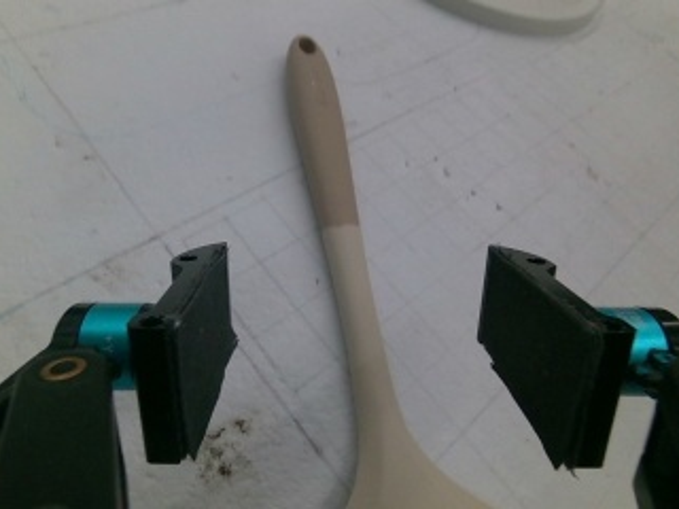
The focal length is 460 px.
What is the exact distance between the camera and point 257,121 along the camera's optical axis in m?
0.219

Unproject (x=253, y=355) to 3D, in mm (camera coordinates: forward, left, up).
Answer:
(161, 31, -36)

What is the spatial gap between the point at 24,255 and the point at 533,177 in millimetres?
238

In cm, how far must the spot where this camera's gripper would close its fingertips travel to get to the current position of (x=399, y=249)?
9.2

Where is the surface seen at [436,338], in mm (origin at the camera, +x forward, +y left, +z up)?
(185, -38, -33)

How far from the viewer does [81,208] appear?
6.75 inches

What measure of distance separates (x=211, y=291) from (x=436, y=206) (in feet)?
0.494

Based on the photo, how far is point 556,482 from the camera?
16.8cm

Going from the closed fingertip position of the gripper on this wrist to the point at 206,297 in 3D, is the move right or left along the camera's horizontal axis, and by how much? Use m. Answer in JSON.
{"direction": "left", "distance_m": 0.028}

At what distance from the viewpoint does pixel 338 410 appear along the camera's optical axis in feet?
0.524

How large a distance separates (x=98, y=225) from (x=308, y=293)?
8.4cm

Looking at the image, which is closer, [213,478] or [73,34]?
[213,478]

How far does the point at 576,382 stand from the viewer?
0.075 meters

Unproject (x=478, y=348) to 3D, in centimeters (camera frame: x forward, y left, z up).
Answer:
(18.7, -5.5, -3.8)

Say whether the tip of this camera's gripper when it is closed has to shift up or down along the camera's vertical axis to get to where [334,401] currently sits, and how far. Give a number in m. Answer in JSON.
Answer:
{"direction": "down", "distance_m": 0.044}

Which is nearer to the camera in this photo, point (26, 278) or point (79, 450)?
point (79, 450)

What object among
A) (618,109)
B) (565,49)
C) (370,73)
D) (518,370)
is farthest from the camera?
(565,49)

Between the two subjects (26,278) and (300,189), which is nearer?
(26,278)

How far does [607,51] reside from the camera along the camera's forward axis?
0.343 meters

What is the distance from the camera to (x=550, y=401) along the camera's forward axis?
0.082m

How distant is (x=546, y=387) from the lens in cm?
8.4

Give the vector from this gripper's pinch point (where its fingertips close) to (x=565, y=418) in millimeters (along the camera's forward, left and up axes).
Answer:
(-36, -34, -20)

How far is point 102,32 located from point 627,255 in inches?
11.20

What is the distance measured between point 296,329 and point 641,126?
271 mm

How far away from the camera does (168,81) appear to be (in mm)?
217

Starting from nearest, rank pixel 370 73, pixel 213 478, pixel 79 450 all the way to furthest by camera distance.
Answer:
pixel 79 450, pixel 213 478, pixel 370 73

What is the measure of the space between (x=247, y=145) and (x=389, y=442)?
0.138m
